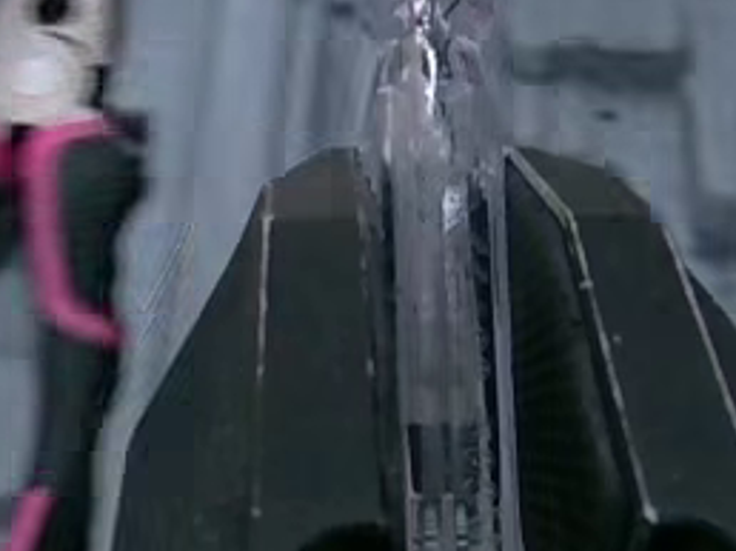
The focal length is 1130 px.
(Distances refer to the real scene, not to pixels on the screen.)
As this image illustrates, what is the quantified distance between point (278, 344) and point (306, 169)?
0.026 metres

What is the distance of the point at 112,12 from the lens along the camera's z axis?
0.225 metres

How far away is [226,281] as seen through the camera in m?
0.073

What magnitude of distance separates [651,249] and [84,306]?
139 millimetres

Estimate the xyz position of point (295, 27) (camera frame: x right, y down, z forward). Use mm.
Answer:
(-15, -52, 233)

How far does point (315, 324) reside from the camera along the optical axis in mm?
67

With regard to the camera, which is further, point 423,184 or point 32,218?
point 32,218

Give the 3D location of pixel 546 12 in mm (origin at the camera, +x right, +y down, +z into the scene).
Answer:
(38, -56, 239)

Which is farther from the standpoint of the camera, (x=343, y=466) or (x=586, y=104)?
(x=586, y=104)

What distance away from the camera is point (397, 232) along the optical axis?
0.297ft

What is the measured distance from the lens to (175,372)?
0.222 ft

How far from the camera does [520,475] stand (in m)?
0.082

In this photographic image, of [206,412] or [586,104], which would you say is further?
[586,104]

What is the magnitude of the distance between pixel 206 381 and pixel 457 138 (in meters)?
0.040

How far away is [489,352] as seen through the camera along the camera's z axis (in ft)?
0.284

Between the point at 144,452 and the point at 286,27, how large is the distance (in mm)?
176

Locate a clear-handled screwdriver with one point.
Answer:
(423, 298)

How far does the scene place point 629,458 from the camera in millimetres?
61
